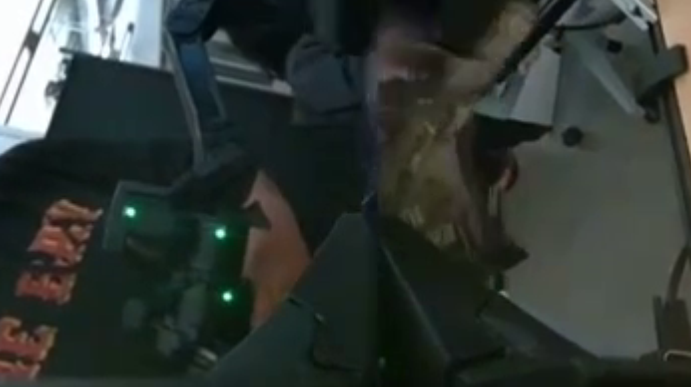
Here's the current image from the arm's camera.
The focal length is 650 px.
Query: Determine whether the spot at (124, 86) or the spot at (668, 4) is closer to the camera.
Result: The spot at (668, 4).
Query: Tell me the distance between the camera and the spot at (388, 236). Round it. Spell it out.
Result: Ten centimetres.
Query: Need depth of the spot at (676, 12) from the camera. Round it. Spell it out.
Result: Fifty-five centimetres.
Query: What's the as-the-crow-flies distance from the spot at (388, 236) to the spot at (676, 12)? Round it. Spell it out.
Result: Fifty-six centimetres.
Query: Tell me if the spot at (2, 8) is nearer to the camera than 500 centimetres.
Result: Yes.
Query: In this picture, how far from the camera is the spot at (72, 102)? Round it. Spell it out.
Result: Two hundred seventeen centimetres.
